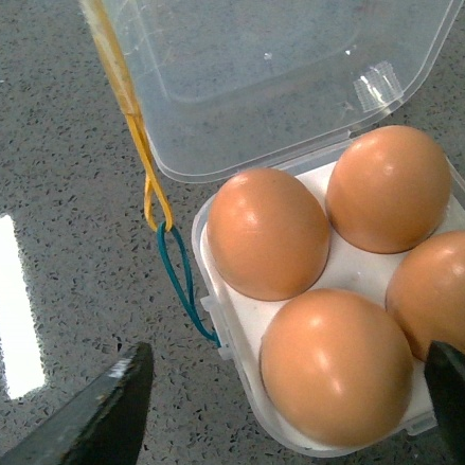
Moving the egg at (389, 190) away from the photo's centre by pushing: which side is the pusher on, left or right?

left

Would you be wrong to say the egg at (389, 190) is in neither the centre nor the right of the picture?

yes

